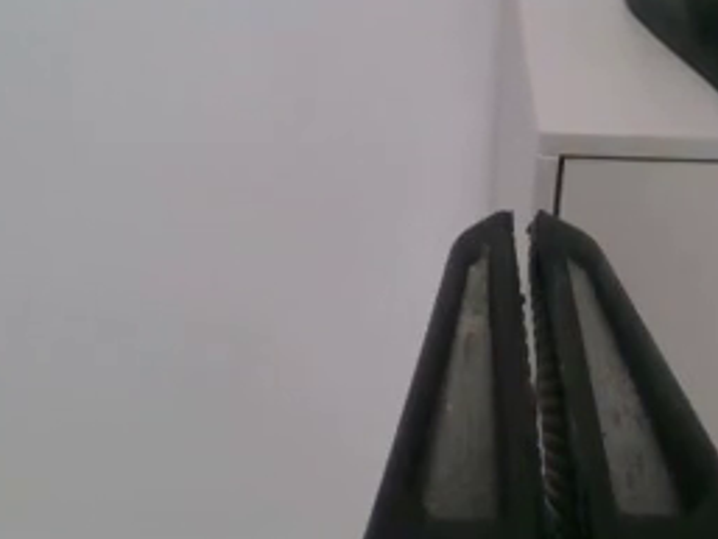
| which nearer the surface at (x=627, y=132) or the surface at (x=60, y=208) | surface at (x=627, y=132) |
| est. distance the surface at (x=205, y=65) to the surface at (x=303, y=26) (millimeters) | 84 |
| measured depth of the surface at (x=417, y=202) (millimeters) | 765 |
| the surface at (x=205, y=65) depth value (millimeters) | 718 |
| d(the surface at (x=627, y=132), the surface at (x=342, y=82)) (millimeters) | 369 |
